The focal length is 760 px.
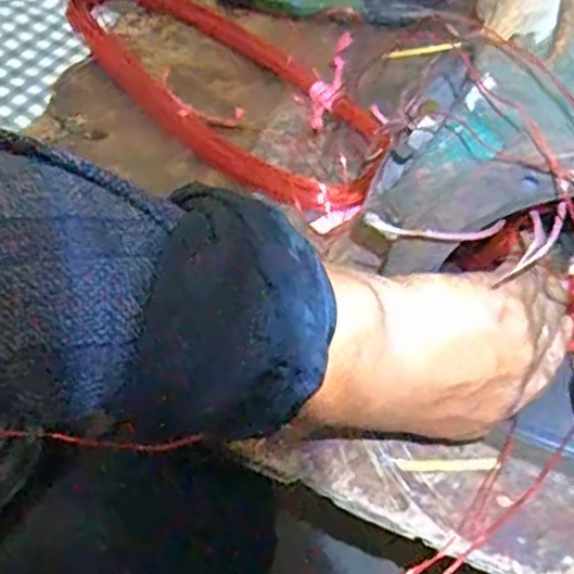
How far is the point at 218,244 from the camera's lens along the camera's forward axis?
266 mm

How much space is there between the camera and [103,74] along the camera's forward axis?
1.986 ft

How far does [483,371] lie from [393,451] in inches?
3.94

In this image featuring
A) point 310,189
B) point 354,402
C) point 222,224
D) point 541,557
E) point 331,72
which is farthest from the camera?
point 331,72

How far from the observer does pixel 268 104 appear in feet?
1.99

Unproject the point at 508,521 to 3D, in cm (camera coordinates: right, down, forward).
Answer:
(11.6, 12.3, 40.9)

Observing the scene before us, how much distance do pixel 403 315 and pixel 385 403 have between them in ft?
0.14

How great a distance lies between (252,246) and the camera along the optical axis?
270 mm

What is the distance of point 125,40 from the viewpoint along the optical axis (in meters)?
0.65

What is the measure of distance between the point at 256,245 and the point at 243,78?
38.5 cm

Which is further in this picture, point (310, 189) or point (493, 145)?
point (310, 189)

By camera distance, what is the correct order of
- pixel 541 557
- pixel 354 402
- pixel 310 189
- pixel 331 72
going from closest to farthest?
pixel 354 402
pixel 541 557
pixel 310 189
pixel 331 72

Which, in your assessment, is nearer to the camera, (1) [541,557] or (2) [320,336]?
(2) [320,336]

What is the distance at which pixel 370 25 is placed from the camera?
71.2 centimetres

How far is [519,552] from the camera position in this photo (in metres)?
0.40

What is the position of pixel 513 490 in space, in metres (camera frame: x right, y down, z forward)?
(0.124, 0.111, 0.423)

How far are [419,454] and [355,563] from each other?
598 millimetres

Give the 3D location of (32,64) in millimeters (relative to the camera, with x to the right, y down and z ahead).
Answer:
(-327, -286, 949)

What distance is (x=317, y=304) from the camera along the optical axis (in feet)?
0.93

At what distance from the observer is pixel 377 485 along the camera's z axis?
16.29 inches

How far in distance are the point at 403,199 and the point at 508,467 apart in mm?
175

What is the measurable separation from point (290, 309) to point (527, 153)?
0.376 feet
